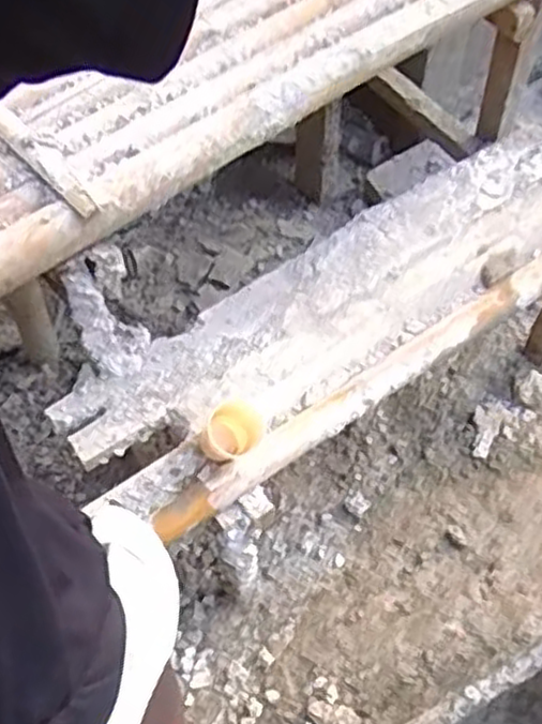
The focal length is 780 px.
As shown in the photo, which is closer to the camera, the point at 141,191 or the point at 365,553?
the point at 141,191

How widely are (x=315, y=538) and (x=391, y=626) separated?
209mm

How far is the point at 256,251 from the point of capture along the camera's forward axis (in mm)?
1813

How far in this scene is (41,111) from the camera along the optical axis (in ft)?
3.51

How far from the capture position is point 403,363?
1.18 metres

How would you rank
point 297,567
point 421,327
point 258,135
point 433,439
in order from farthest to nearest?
point 433,439, point 297,567, point 421,327, point 258,135

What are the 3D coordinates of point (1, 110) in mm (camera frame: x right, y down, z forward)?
(-348, -321, 1025)

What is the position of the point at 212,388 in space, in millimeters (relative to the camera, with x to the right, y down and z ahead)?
(-88, 41, 1162)

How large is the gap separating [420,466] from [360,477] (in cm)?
12.5

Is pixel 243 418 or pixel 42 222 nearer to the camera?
pixel 42 222

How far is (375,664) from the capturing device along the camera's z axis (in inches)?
51.97

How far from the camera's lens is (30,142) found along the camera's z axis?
990 mm

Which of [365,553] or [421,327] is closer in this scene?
[421,327]

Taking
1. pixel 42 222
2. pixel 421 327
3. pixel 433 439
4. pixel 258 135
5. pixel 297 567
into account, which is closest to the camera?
pixel 42 222

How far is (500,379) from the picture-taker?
1.63 metres

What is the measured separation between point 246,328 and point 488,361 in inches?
26.06

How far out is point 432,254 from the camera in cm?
128.7

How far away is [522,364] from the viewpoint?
1.64m

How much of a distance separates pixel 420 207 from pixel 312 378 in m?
0.38

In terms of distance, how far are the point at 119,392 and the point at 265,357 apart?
22.5cm

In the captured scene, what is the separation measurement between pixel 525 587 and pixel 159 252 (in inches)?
41.01

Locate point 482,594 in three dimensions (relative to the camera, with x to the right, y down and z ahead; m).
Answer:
(0.380, 0.421, 1.397)

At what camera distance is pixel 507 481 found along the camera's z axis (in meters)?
1.53
